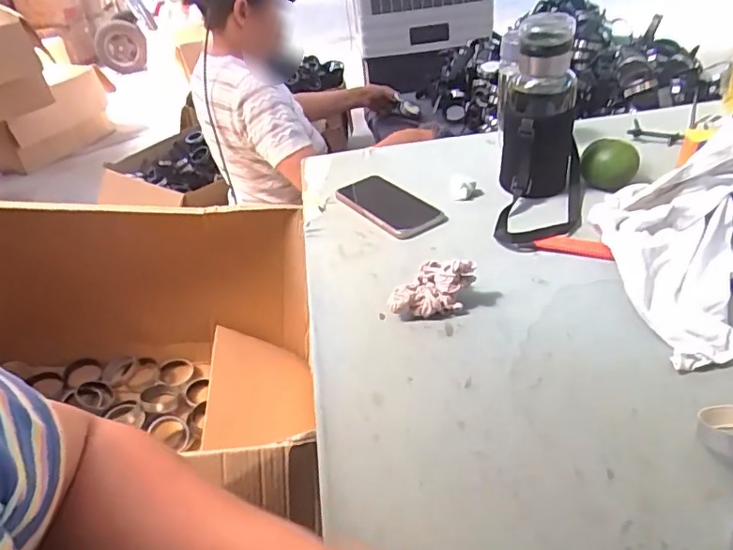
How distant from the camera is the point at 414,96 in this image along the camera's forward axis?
76.40 inches

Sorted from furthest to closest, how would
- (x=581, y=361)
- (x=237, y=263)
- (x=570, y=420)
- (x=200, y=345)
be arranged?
(x=200, y=345), (x=237, y=263), (x=581, y=361), (x=570, y=420)

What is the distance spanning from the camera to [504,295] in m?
0.61

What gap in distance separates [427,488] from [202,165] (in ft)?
6.17

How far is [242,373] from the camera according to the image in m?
1.15

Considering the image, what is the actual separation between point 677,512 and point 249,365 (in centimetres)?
88.2

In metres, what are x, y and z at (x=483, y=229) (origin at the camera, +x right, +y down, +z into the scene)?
(0.154, -0.060, 0.720)

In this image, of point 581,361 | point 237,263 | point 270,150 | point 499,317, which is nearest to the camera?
point 581,361

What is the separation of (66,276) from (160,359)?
25.0 cm

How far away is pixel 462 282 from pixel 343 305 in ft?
0.47

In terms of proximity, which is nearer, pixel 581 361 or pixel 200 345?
pixel 581 361

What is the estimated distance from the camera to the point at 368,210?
0.79 metres

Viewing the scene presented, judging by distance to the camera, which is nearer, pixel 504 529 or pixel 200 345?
pixel 504 529

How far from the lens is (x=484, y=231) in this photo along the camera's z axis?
715mm

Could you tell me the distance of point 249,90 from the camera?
1193 millimetres

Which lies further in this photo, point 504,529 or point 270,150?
point 270,150

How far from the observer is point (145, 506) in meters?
0.33

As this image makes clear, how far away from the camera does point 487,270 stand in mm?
657

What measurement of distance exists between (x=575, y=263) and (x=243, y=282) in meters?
0.64

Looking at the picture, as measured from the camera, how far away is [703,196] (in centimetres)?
66.4

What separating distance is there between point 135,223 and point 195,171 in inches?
47.57

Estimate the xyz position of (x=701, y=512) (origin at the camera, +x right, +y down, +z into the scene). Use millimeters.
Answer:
(239, 170, 390)

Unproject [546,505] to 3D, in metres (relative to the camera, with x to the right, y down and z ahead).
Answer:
(0.134, 0.172, 0.408)
